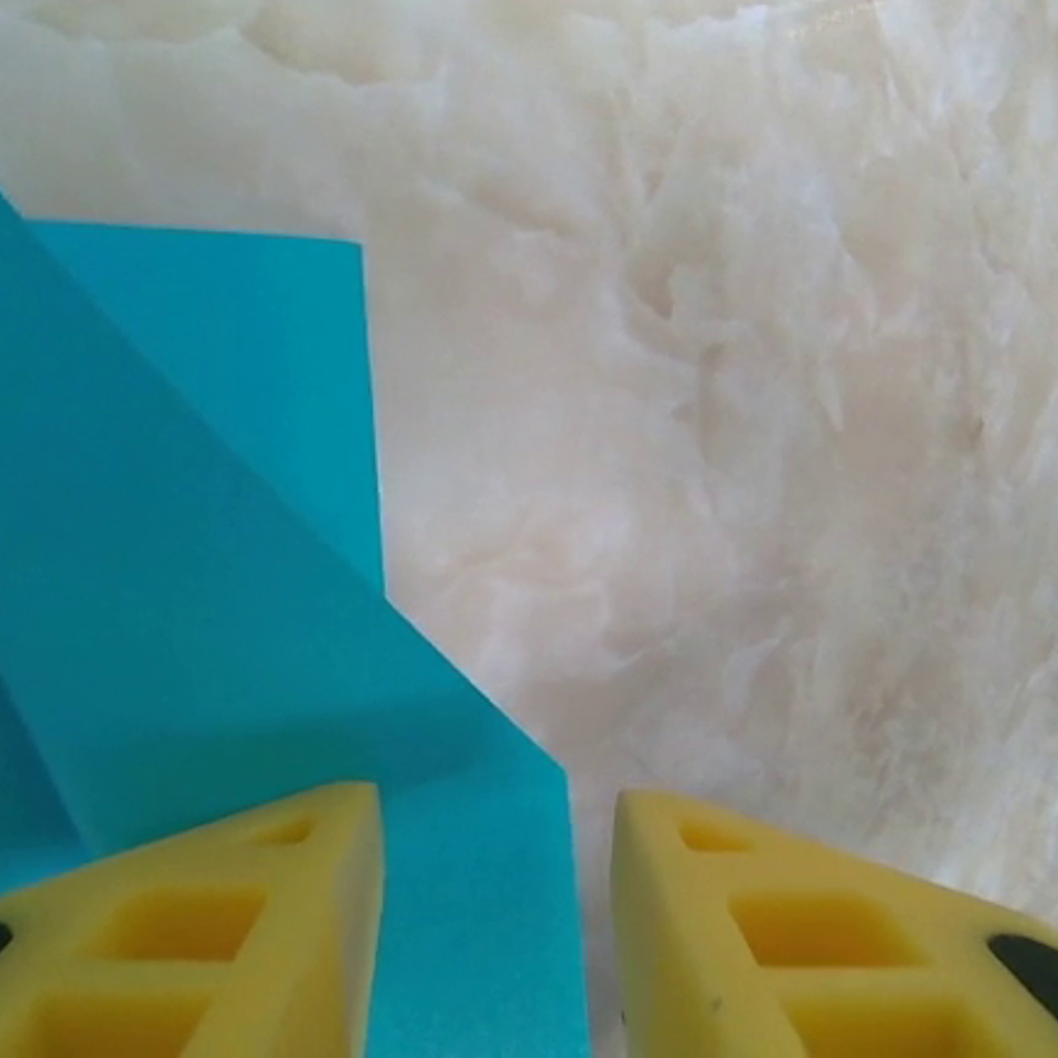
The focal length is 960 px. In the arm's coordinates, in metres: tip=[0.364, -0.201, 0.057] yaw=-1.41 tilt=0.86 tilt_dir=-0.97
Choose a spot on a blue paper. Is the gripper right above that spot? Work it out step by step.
Blue paper: at (164, 576)
Spot straight below the gripper: (449, 806)
Gap right in the image ~ -0.024 m
Gap up in the image ~ 0.026 m
Image right, in the arm's axes = (cos(yaw), sin(yaw)) = (cos(-1.41), sin(-1.41)) = (0.160, -0.987)
Image up, in the arm's axes = (-sin(yaw), cos(yaw)) = (0.987, 0.160)
Move = gap right * image right + gap up * image up = -0.024 * (0.160, -0.987) + 0.026 * (0.987, 0.160) = (0.022, 0.028) m
Target = tip + move = (0.364, -0.201) + (0.022, 0.028) = (0.386, -0.173) m
Length of the move = sqrt(0.022**2 + 0.028**2) = 0.036 m
Lined up (within 0.02 m)? 0.036 >= 0.02, so no
